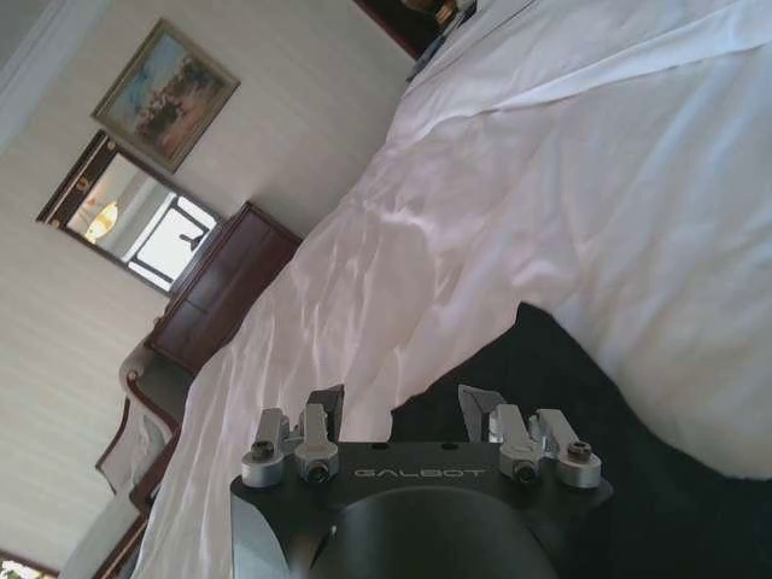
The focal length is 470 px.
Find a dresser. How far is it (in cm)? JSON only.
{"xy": [245, 256], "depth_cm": 306.2}
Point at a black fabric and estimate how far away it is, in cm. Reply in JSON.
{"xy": [684, 521], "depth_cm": 20.5}
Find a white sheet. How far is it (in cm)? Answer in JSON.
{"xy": [572, 165], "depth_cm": 45.6}
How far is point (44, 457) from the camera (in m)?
3.47
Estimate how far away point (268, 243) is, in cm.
308.1
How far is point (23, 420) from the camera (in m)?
3.39
